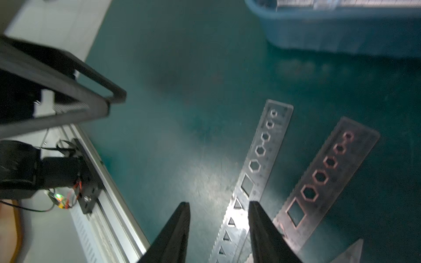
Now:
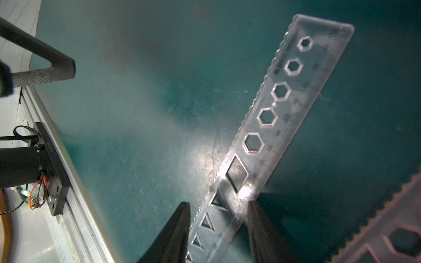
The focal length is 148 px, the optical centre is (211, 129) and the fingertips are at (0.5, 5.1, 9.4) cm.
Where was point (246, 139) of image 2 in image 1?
[250, 164]
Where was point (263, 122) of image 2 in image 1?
[259, 153]
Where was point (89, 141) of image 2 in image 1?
[127, 153]
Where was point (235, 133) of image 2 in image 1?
[243, 158]
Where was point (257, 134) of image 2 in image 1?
[256, 160]
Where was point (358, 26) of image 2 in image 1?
[296, 105]
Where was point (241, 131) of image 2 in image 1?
[247, 159]
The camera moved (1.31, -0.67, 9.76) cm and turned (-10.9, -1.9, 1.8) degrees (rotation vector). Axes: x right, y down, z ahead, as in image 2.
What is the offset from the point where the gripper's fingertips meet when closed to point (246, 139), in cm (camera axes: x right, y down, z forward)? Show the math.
Match in image 1: (250, 164)
Lens distortion: small
With the camera's turn undone = (250, 164) rotated by (10.9, 1.9, -1.8) degrees = (255, 134)
Shift in x = 255 - 246 = 9 px, too small to triangulate
Depth ≈ 10.5 cm
Right of the camera = (x - centre x) * depth / focal length = (246 - 211) * 10.5 / 148 = 2.5 cm
Down from the camera = (y - centre y) * depth / focal length = (139 - 129) * 10.5 / 148 = 0.7 cm
Offset = (right, down, depth) - fingertips = (2.5, 0.7, 10.5) - (0.5, 5.1, 9.4) = (2.0, -4.4, 1.1) cm
Between the fingers? no
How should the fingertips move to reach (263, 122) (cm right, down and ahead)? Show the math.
Match in image 1: (259, 153)
Lens distortion: small
With the camera's turn undone = (259, 153) rotated by (10.9, 1.9, -1.8) degrees = (264, 123)
Shift in x = 264 - 263 = 1 px, too small to triangulate
Depth ≈ 10.0 cm
Right of the camera = (x - centre x) * depth / focal length = (263 - 211) * 10.0 / 148 = 3.5 cm
Down from the camera = (y - centre y) * depth / focal length = (122 - 129) * 10.0 / 148 = -0.5 cm
Offset = (right, down, depth) - fingertips = (3.5, -0.5, 10.0) - (0.5, 5.1, 9.4) = (3.0, -5.6, 0.6) cm
Between the fingers? no
